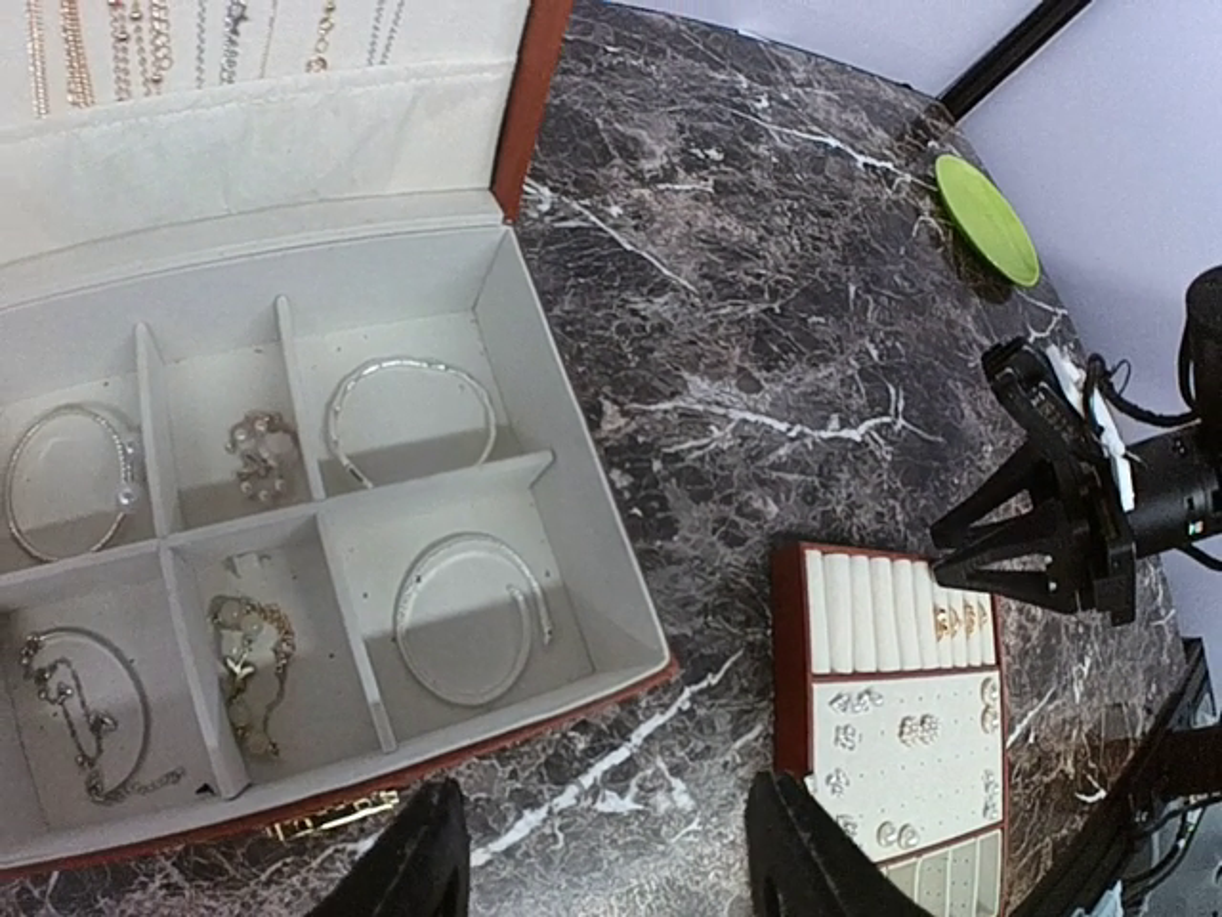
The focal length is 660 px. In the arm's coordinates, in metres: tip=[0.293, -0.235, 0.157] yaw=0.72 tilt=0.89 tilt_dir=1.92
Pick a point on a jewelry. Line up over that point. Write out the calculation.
Jewelry: at (371, 367)
Going straight down, the gripper lands at: (478, 767)
Offset right in the image ≈ -0.039 m
Offset up in the image ≈ 0.147 m
Image right, in the arm's axes = (cos(yaw), sin(yaw)) = (cos(0.72), sin(0.72)) = (0.752, 0.659)
Image up, in the arm's axes = (-sin(yaw), cos(yaw)) = (-0.659, 0.752)
Move = offset right · image right + offset up · image up = -0.039 · (0.752, 0.659) + 0.147 · (-0.659, 0.752) = (-0.126, 0.085) m
New position = tip + move = (0.293, -0.235) + (-0.126, 0.085) = (0.167, -0.150) m
Distance to move = √((-0.126)² + 0.085²) = 0.152 m
Lined up before moving (within 0.02 m)? 0.152 ≥ 0.02, so no
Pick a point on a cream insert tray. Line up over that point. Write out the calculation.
Cream insert tray: at (184, 329)
Going straight down, the gripper lands at: (478, 767)
Offset right in the image ≈ -0.114 m
Offset up in the image ≈ 0.140 m
Image right, in the arm's axes = (cos(yaw), sin(yaw)) = (cos(0.72), sin(0.72)) = (0.752, 0.659)
Image up, in the arm's axes = (-sin(yaw), cos(yaw)) = (-0.659, 0.752)
Move = offset right · image right + offset up · image up = -0.114 · (0.752, 0.659) + 0.140 · (-0.659, 0.752) = (-0.178, 0.030) m
New position = tip + move = (0.293, -0.235) + (-0.178, 0.030) = (0.115, -0.205) m
Distance to move = √((-0.178)² + 0.030²) = 0.181 m
Lined up before moving (within 0.02 m)? 0.181 ≥ 0.02, so no
